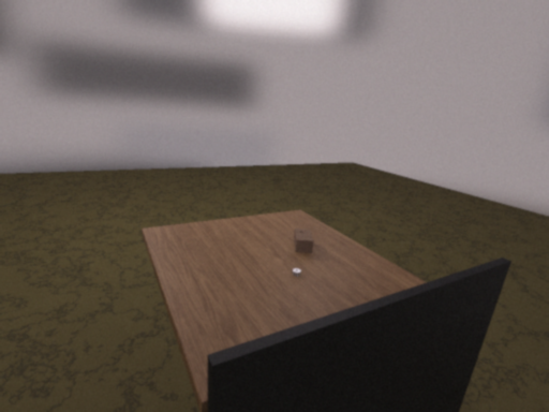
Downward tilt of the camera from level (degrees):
18°
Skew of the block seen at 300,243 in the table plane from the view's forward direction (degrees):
1°
